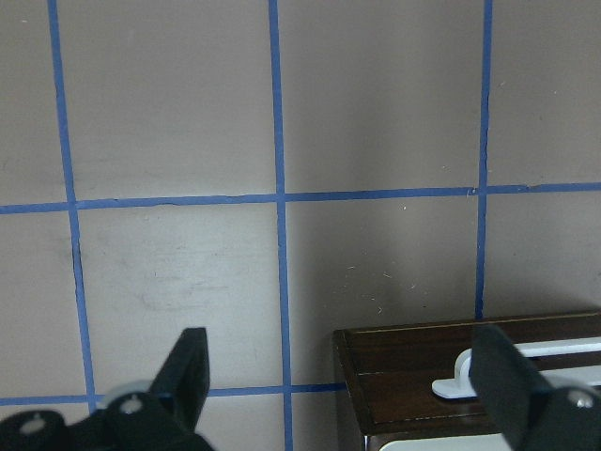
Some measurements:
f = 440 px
the spot at pixel (77, 51) depth estimate = 48.0 cm.
the drawer at (405, 362) depth estimate = 45.3 cm.
the spot at pixel (553, 320) depth estimate = 52.1 cm.
